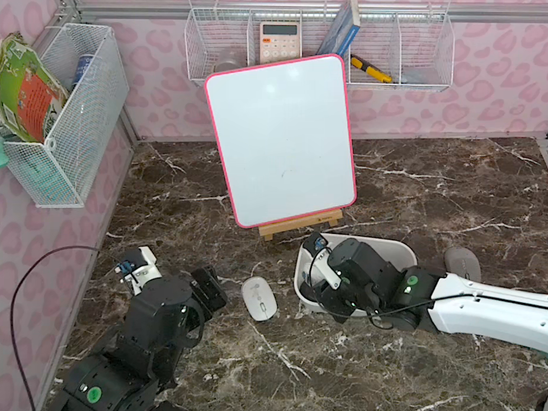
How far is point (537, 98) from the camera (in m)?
1.18
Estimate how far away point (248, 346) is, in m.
0.88
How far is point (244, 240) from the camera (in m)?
1.03
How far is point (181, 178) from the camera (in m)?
1.15
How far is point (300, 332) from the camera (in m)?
0.89
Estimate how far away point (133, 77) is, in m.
1.12
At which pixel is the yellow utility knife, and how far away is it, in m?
(373, 71), 0.995 m
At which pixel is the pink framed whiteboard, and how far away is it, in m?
(278, 163), 0.956 m
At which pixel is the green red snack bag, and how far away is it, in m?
(28, 94), 0.756 m
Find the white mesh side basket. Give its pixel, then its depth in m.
(62, 171), 0.747 m
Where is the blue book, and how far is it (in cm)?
(342, 31), 89.2 cm
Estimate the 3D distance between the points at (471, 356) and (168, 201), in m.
0.78
